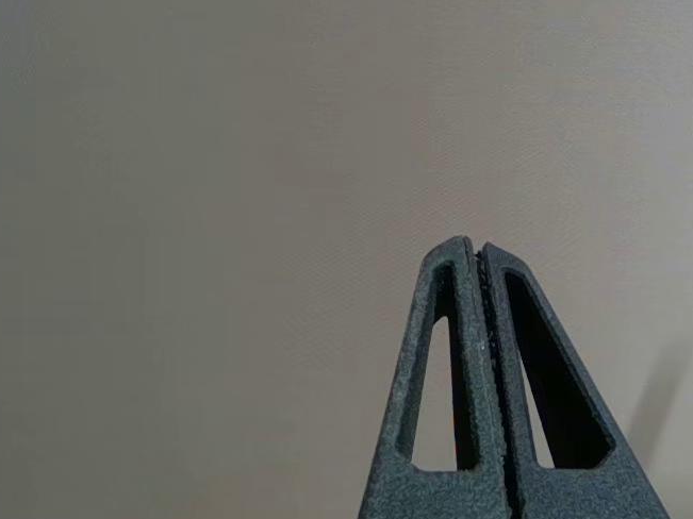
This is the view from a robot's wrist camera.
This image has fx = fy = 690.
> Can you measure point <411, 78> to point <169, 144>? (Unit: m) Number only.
0.150
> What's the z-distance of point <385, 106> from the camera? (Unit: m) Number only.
0.411
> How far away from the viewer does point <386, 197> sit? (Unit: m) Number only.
0.441
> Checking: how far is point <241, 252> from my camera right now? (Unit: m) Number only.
0.468
